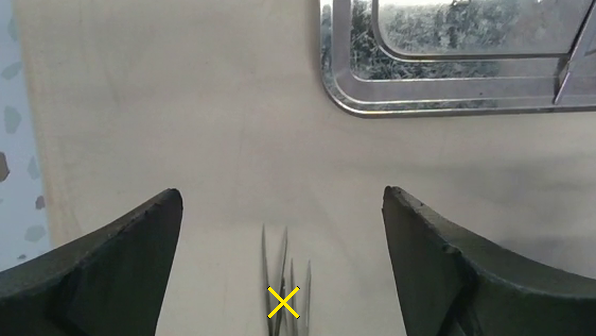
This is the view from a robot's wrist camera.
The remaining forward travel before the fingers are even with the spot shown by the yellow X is 1 inch.
